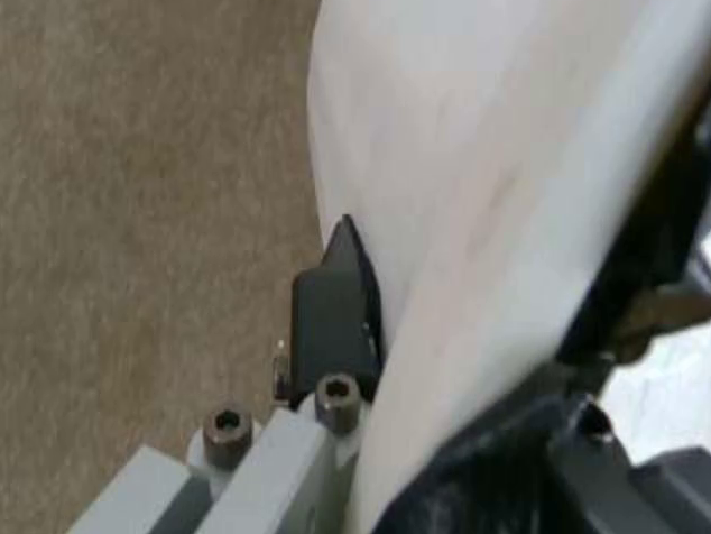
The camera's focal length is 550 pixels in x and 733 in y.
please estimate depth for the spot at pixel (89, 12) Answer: about 39.0 cm
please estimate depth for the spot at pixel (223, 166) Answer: about 42.2 cm
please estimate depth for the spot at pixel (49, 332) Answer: about 33.7 cm
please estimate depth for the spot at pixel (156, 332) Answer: about 37.1 cm
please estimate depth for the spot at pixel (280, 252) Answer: about 43.3 cm
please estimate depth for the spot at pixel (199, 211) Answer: about 40.5 cm
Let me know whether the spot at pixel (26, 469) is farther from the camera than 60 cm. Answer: no
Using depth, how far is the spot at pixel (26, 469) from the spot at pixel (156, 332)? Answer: about 10.0 cm
